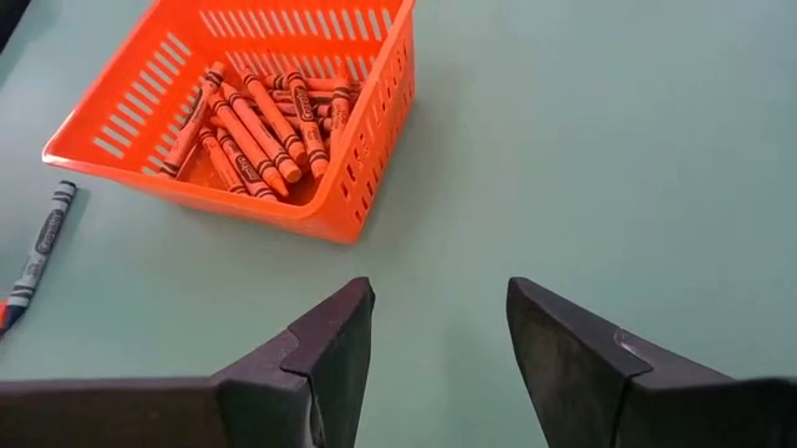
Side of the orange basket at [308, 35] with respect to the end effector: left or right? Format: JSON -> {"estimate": "left"}
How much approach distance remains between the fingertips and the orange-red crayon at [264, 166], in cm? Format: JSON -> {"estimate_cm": 9.5}
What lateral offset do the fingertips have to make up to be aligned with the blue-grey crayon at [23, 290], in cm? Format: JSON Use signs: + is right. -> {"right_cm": -22.1}
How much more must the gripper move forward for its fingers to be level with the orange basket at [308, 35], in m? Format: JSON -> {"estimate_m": 0.125}
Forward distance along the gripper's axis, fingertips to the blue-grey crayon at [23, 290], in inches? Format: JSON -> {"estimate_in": 3.9}
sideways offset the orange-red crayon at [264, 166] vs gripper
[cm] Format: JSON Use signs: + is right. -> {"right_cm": -7.6}
